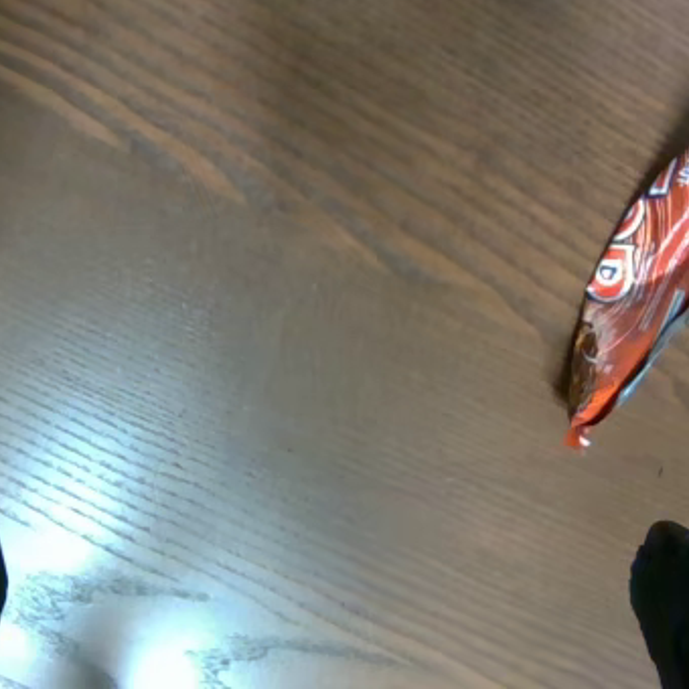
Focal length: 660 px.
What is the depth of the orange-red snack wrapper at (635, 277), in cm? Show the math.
True size: about 5.2 cm
Opposite edges: (605, 251), (688, 322)
Apparent size = sqrt((688 - 605)^2 + (322 - 251)^2) = 109 px
Depth = focal length * true size / apparent size = 660 * 5.2 / 109 = 31.5 cm
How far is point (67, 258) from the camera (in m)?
0.304
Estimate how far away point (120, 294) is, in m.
0.308
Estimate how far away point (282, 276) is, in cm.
31.6
